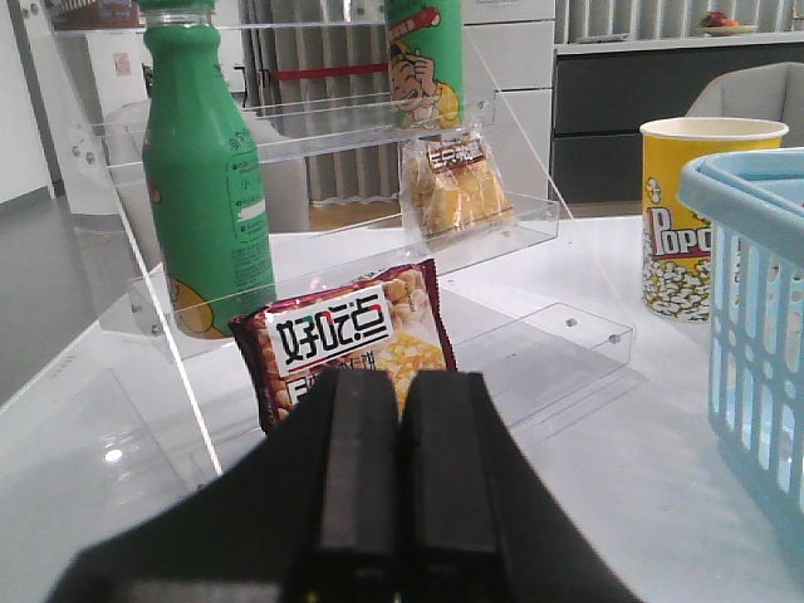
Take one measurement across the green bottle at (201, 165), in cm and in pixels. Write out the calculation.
Physical span ≈ 6.4 cm
Opposite edges: (145, 173), (259, 158)
Apparent span = sqrt((259 - 145)^2 + (173 - 158)^2) = 115 px
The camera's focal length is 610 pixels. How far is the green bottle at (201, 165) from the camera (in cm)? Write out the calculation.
Depth = focal length * physical span / apparent span = 610 * 6.4 / 115 = 33.9 cm
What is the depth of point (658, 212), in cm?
57.2
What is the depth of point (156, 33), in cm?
33.1
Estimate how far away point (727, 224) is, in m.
0.312
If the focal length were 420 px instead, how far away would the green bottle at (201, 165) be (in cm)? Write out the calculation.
Depth = focal length * physical span / apparent span = 420 * 6.4 / 115 = 23.4 cm
